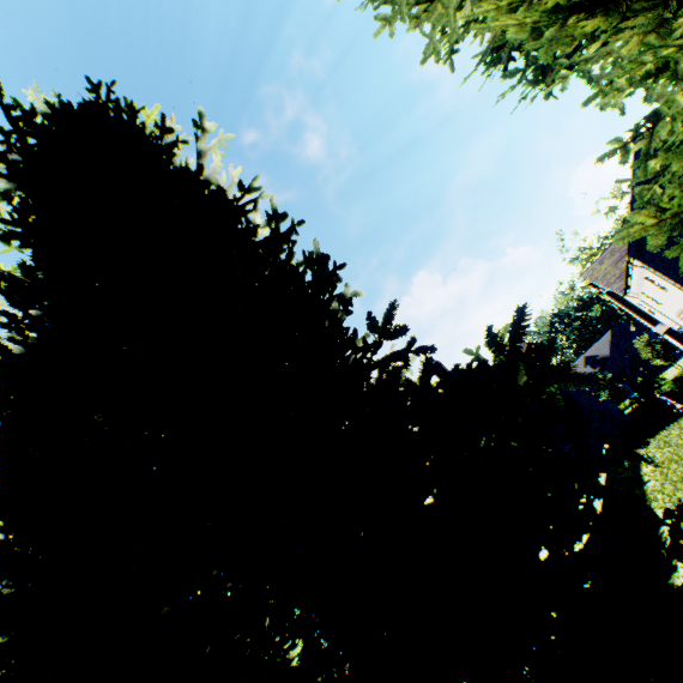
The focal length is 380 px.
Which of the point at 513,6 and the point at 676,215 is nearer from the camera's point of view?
the point at 676,215

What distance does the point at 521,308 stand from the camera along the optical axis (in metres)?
2.61

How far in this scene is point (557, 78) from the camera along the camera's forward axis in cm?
412

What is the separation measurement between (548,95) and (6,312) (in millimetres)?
6918

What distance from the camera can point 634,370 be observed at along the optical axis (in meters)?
72.0

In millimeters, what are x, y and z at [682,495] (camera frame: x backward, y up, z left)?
(-9092, -3597, -7959)

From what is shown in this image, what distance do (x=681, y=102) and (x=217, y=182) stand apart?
5884mm

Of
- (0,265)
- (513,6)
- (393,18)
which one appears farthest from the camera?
(0,265)

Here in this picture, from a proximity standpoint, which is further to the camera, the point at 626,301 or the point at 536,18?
the point at 626,301

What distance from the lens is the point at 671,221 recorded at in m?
3.52

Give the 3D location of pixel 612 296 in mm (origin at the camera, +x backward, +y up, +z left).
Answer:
(-34723, 4007, -24240)

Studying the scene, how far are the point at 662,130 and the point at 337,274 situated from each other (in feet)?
11.3

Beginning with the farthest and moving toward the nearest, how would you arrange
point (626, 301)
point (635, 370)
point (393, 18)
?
point (635, 370), point (626, 301), point (393, 18)

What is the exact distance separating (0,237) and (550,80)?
712 cm

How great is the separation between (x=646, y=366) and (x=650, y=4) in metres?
86.4

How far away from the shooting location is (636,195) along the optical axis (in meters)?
4.65

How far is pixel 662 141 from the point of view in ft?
14.4

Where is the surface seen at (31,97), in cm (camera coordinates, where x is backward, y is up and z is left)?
(-679, 437, 555)

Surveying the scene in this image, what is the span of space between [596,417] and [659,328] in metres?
13.3

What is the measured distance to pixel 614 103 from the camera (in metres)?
3.79

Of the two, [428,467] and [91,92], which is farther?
[91,92]

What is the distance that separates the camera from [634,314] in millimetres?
33739

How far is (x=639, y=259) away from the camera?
22053mm
